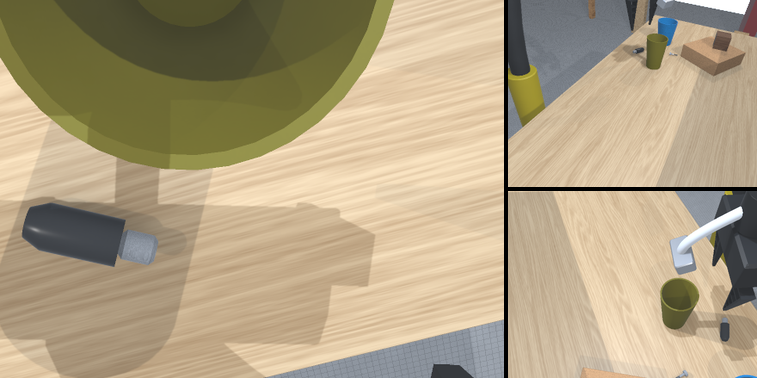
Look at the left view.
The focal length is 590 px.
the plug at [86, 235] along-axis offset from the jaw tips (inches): 4.0
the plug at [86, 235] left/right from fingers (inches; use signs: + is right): -1.7
